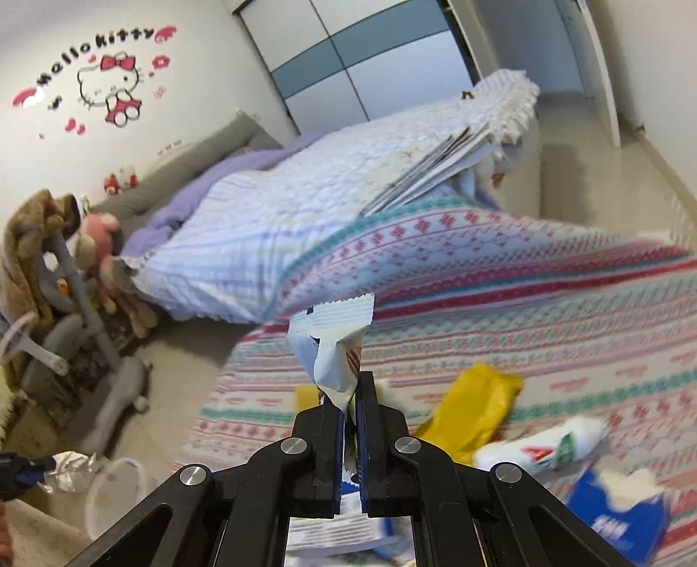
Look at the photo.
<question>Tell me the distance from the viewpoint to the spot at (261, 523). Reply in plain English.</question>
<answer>The z-distance from the camera to the spot at (261, 523) is 4.5 cm.</answer>
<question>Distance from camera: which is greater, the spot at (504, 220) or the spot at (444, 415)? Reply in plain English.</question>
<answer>From the camera's viewpoint, the farther of the spot at (504, 220) and the spot at (444, 415) is the spot at (504, 220).</answer>
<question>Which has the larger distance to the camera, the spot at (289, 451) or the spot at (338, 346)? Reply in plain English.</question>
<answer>Given the spot at (289, 451) and the spot at (338, 346), the farther one from the lens is the spot at (338, 346).</answer>
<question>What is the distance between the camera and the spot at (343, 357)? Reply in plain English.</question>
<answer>The depth of the spot at (343, 357) is 10.4 cm.</answer>
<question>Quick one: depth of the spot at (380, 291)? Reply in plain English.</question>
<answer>From the look of it, the spot at (380, 291) is 37.4 cm from the camera.</answer>
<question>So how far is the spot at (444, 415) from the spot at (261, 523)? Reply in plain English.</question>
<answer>The distance separating the spot at (444, 415) and the spot at (261, 523) is roughly 22.7 cm.</answer>
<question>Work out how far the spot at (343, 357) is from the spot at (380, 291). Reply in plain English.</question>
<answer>The estimated distance from the spot at (380, 291) to the spot at (343, 357) is 27.5 cm.</answer>
